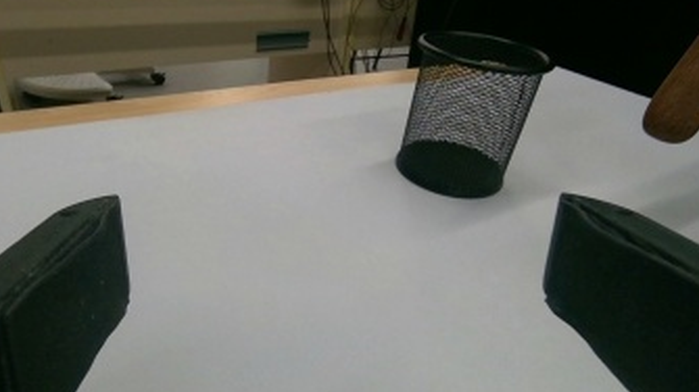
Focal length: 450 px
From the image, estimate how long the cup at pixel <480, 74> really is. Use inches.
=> approximately 5.0 in
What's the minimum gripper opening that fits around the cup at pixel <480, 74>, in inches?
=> approximately 3.0 in
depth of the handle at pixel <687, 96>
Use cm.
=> approximately 27.0 cm
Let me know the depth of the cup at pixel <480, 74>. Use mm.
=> approximately 282 mm
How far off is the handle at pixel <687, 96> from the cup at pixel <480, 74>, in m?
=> approximately 0.121 m
